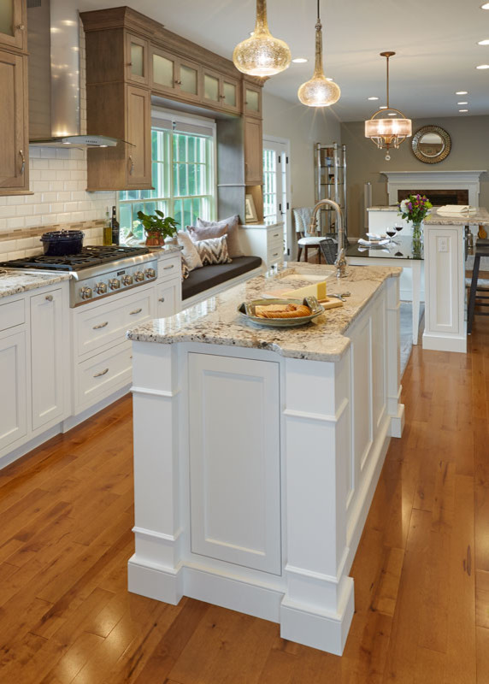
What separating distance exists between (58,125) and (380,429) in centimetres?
282

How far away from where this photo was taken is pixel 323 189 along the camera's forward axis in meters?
11.3

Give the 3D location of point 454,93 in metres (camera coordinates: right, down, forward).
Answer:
(3.06, -3.62, 8.78)

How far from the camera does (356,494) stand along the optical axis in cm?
231

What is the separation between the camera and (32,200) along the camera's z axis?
396cm

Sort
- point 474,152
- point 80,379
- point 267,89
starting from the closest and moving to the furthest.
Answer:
point 80,379, point 267,89, point 474,152

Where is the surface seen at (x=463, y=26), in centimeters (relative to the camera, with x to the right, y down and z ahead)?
(183, -263, 503)

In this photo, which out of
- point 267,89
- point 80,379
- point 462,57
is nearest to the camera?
point 80,379

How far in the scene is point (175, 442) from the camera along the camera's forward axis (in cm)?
196

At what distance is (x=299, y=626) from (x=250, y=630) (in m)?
0.17

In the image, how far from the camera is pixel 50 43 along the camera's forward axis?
12.7 feet

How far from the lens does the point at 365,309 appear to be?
2461mm

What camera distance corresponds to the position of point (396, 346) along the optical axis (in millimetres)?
3191

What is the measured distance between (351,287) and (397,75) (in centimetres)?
557

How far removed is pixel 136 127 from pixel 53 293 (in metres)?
1.91

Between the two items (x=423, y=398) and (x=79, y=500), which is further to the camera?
(x=423, y=398)

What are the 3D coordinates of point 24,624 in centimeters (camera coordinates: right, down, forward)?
(-70, 89, 191)

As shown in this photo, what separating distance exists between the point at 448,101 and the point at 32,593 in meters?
9.71

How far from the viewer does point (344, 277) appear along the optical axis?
293 cm

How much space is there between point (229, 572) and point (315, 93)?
2396 millimetres

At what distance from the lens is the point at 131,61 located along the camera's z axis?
4410 millimetres

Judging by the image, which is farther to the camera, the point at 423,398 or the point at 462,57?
the point at 462,57

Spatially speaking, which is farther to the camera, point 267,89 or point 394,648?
point 267,89
